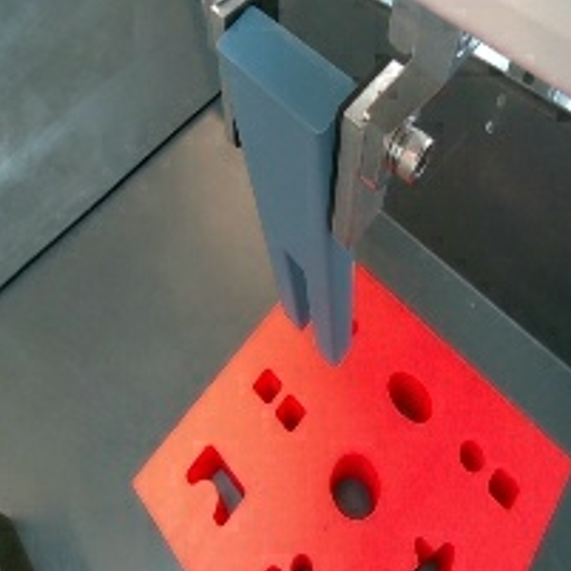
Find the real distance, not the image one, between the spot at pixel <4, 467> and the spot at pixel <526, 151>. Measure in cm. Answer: My estimate is 48.3 cm.
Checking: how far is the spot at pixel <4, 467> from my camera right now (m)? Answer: Around 0.391 m.
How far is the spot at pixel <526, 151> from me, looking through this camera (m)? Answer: 0.344 m, roughly.
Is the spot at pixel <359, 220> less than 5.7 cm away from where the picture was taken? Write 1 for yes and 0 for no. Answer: 0
